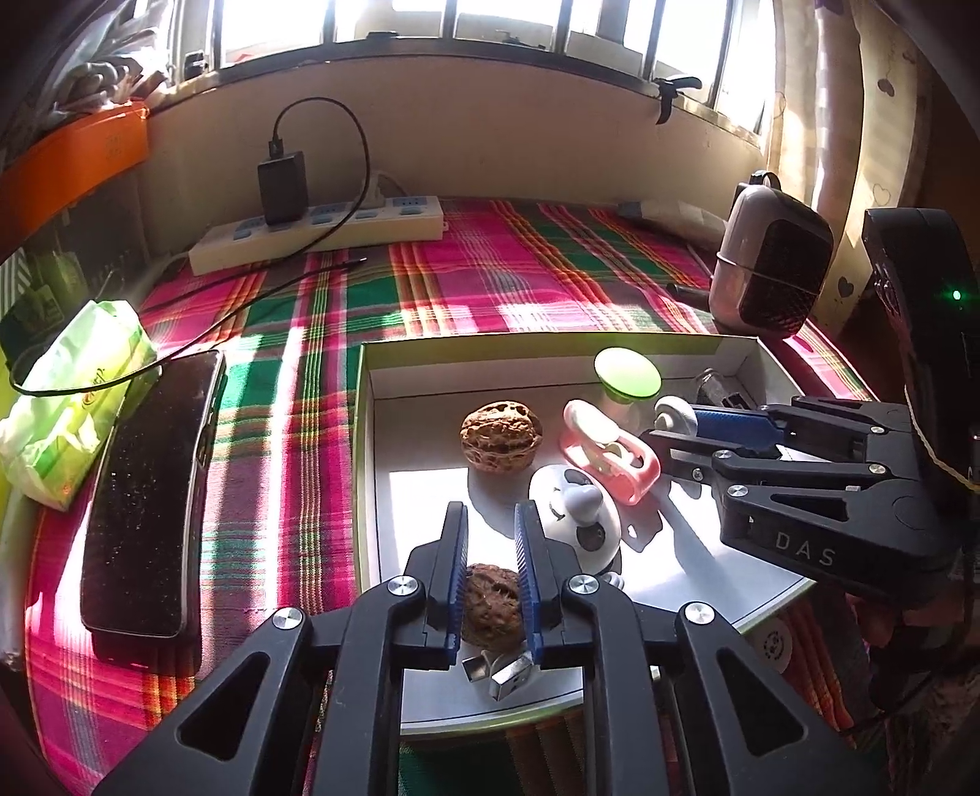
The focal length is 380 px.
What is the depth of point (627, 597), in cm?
7.2
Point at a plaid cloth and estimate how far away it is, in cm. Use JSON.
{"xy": [508, 266], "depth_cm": 29.6}
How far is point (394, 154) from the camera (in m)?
0.360
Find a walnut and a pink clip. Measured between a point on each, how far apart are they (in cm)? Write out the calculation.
Walnut: at (498, 435), depth ≈ 14.3 cm
Pink clip: at (593, 443), depth ≈ 15.1 cm
Gap across the image ≈ 4.0 cm
Depth gap = 15.1 - 14.3 = 0.8 cm
Straight-line distance = √(gap across the image² + depth gap²) = √(4.0² + 0.8²) = 4.1 cm
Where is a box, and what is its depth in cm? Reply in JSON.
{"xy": [416, 388], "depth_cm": 17.9}
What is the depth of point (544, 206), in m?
0.435
